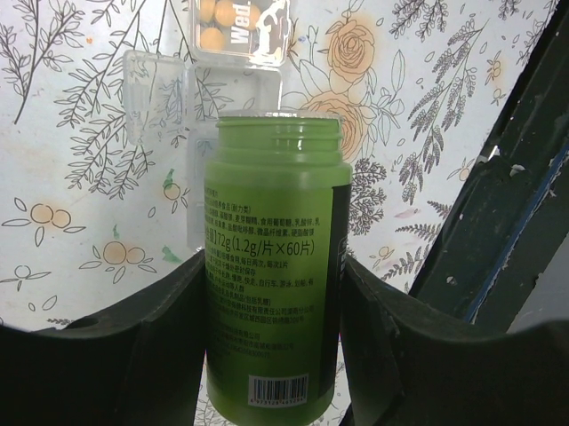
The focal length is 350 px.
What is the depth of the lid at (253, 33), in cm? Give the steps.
Actual size: about 4.5 cm
Edge pixels: (190, 33), (290, 33)
Size in the image = 290 - 190 = 100 px
Depth = focal length * actual size / size in the image = 350 * 4.5 / 100 = 15.8 cm
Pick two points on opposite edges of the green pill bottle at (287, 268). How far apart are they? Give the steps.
Actual size: about 4.4 cm
Edge pixels: (206, 268), (343, 268)
Size in the image = 343 - 206 = 137 px
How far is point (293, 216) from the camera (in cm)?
9.7
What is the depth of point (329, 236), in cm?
10.3
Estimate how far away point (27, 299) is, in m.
0.170
